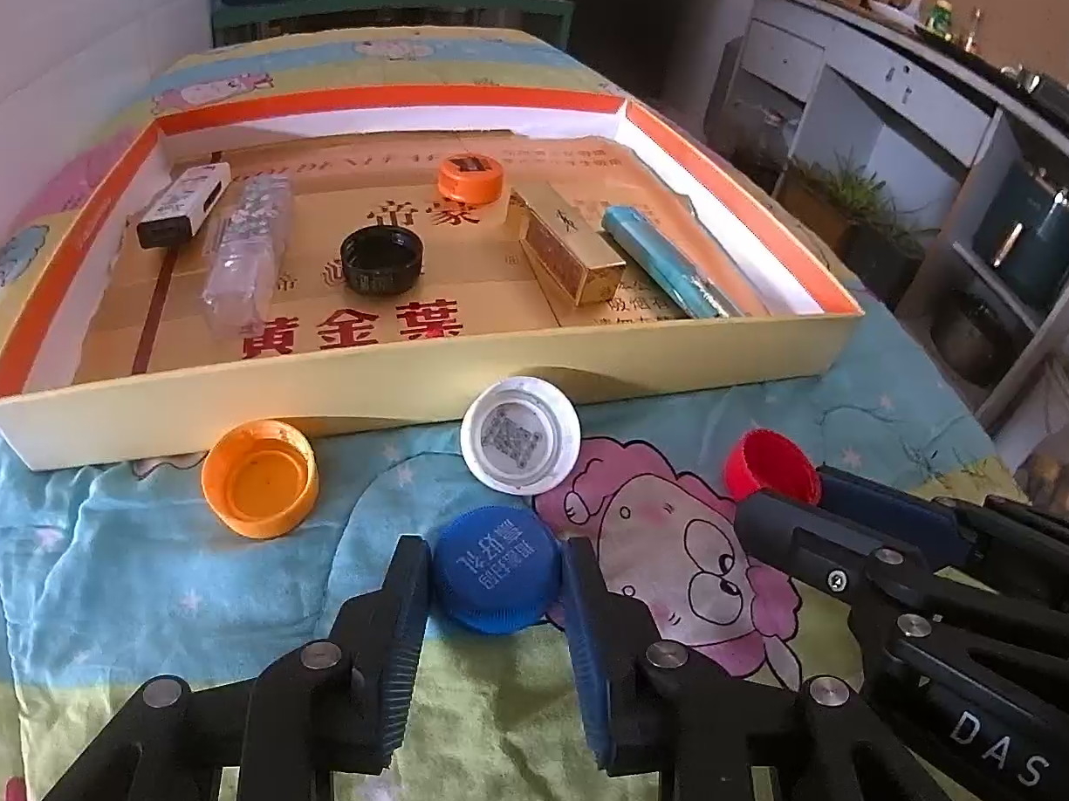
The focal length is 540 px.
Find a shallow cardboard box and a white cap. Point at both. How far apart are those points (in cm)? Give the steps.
Shallow cardboard box: pixel (422, 386), depth ≈ 14.0 cm
White cap: pixel (520, 445), depth ≈ 14.4 cm
Difference in the image plane ≈ 3.0 cm
Depth difference = 14.4 - 14.0 = 0.4 cm
Straight-line distance = √(difference in the image plane² + depth difference²) = √(3.0² + 0.4²) = 3.0 cm
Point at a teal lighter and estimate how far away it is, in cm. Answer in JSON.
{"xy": [671, 269], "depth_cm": 20.3}
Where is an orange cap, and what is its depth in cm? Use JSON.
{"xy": [472, 177], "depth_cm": 22.4}
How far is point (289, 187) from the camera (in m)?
0.20
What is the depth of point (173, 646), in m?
0.10
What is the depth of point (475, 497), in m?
0.14
